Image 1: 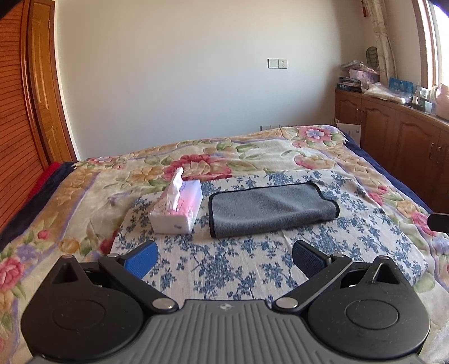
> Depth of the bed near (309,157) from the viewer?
785 mm
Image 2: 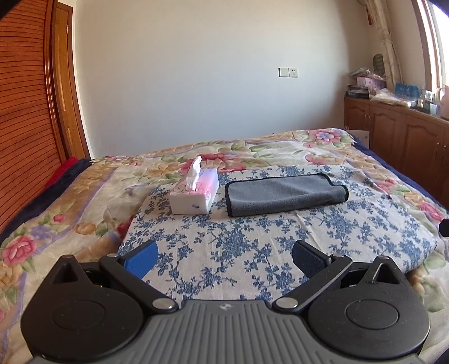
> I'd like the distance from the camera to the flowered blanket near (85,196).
604 mm
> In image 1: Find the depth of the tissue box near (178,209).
431 mm
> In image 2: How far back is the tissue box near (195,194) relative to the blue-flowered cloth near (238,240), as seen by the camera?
73 mm
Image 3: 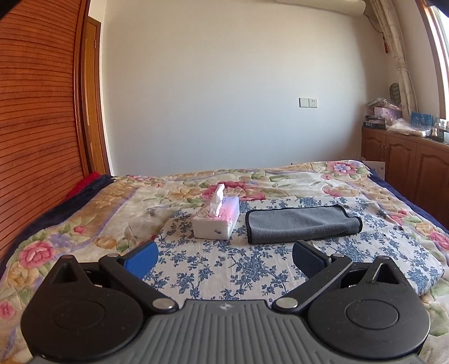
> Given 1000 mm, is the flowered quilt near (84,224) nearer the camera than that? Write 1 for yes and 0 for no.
1
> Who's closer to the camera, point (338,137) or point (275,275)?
point (275,275)
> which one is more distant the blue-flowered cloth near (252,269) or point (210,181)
point (210,181)
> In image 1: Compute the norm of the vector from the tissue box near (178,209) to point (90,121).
1676 mm
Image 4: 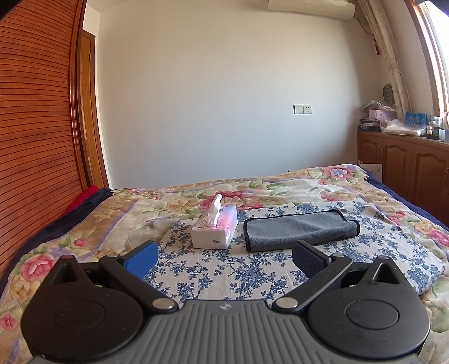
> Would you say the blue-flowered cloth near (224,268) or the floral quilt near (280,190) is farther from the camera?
the floral quilt
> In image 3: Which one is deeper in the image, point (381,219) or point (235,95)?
point (235,95)
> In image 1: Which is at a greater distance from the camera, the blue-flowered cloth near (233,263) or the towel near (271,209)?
the towel
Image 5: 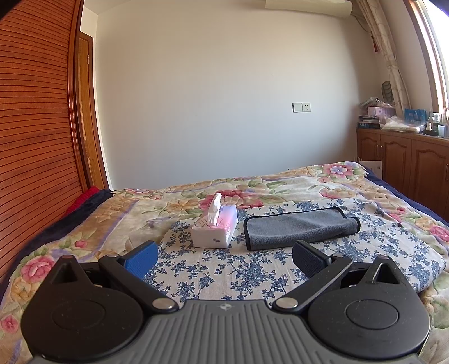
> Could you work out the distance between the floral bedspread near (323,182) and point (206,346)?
1016 mm
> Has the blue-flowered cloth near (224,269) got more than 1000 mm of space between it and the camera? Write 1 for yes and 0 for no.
0
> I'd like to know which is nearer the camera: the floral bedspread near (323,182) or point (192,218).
point (192,218)
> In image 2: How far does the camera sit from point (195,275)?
309 mm
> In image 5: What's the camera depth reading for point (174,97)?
1641 mm
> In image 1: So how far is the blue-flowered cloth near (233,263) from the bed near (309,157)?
595 mm
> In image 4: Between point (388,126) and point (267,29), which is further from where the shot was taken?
point (267,29)
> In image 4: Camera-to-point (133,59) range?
1508 mm
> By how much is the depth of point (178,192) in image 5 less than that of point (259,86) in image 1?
493 mm
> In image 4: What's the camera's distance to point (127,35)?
1416 mm
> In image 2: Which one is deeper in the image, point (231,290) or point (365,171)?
point (365,171)
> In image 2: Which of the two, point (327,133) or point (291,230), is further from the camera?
point (327,133)
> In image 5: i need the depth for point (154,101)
1647 mm
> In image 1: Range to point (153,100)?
1502 mm
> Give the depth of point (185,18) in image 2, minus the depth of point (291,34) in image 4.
-192 mm
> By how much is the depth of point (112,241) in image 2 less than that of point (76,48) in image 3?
194 mm
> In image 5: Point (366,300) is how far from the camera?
50 mm
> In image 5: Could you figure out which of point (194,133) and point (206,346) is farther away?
point (194,133)
